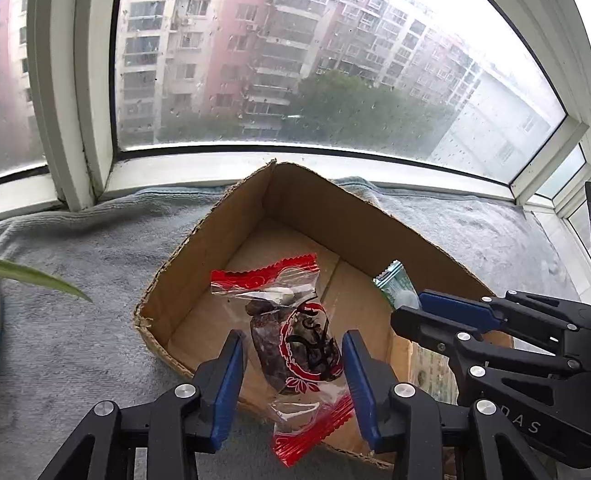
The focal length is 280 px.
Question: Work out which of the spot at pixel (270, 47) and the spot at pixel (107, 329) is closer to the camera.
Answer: The spot at pixel (107, 329)

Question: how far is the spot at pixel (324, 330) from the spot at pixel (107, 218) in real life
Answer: 20.2 centimeters

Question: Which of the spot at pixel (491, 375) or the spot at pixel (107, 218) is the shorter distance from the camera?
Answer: The spot at pixel (491, 375)

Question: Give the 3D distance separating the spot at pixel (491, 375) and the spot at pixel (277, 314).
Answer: 9.0 centimeters

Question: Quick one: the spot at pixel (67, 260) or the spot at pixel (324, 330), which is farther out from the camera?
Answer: The spot at pixel (67, 260)

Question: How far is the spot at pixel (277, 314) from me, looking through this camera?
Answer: 10.6 centimeters

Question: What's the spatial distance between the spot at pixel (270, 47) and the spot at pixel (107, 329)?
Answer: 25.8 centimeters

